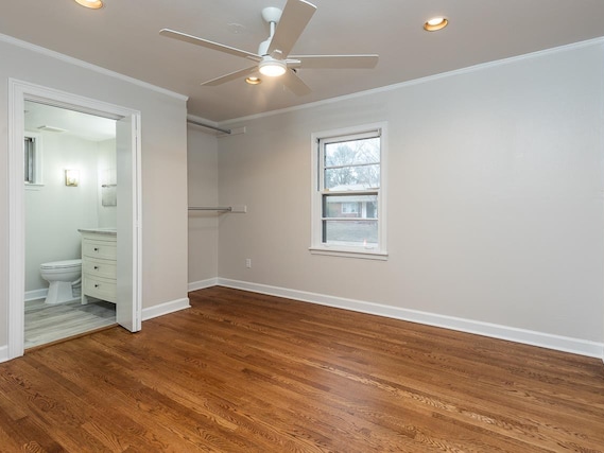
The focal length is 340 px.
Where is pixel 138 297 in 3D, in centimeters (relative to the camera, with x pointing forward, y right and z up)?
(336, -159, -69)

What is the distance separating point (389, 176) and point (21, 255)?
345 centimetres

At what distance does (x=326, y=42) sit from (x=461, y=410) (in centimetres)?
276

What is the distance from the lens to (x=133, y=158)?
3328mm

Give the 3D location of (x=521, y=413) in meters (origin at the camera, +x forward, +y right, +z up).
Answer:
(2.01, 1.29, -1.10)

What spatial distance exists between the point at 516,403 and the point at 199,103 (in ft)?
14.2

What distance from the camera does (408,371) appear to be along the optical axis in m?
2.54

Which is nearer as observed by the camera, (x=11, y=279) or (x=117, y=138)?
(x=11, y=279)

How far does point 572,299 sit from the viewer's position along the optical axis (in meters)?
2.85

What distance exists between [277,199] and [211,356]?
7.86 ft

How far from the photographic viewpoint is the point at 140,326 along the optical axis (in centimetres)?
341

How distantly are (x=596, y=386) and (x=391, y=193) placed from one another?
2278 millimetres

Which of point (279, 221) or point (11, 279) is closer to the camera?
point (11, 279)

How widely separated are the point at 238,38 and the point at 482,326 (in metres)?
3.32

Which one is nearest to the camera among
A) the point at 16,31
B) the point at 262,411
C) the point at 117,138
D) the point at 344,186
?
the point at 262,411

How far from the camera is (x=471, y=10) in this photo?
7.57 ft

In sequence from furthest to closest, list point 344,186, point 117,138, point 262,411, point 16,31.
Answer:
1. point 344,186
2. point 117,138
3. point 16,31
4. point 262,411

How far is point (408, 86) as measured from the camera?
3604mm

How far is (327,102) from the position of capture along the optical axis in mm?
4163

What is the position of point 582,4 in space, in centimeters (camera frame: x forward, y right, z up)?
(224, 183, 145)

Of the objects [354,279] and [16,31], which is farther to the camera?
[354,279]

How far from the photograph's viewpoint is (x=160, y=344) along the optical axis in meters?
3.05

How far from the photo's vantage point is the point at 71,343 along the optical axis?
307 cm
